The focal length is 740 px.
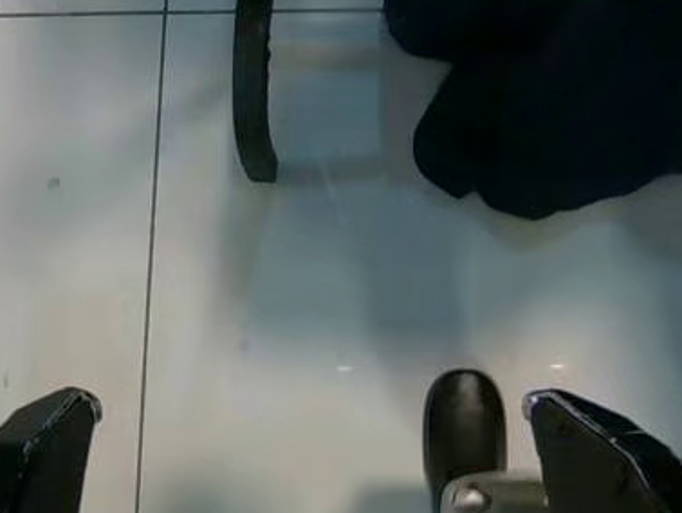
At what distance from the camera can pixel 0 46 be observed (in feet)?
2.244

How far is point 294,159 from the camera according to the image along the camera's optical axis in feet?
2.123

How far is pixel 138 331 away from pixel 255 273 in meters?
0.121

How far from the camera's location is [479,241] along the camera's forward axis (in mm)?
628

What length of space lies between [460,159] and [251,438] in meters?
0.296

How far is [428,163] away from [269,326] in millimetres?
192

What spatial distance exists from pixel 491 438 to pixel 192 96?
1.277 feet

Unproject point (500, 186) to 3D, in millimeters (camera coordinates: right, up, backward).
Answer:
(128, 55, -618)

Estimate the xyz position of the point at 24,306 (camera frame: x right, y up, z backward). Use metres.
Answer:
(-0.298, -0.046, -0.667)

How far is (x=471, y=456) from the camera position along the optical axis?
1.932 ft

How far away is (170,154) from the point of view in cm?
66.0

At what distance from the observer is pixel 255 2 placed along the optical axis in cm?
51.6

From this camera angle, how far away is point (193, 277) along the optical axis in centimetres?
65.2

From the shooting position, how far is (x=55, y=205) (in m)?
0.669

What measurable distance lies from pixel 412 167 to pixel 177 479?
344 millimetres

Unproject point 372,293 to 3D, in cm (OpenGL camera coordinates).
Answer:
(2.7, -3.2, -63.6)

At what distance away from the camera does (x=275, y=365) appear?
64.1 cm

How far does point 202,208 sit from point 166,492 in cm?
25.9
